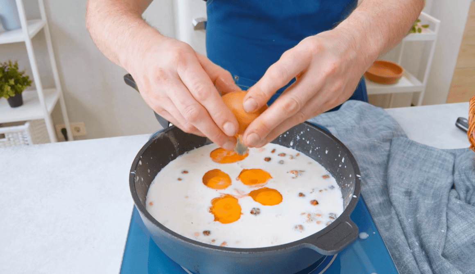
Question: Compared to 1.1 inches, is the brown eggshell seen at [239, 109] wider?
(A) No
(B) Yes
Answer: B

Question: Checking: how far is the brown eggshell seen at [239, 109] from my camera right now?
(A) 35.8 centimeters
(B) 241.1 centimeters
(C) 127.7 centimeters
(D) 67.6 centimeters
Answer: D

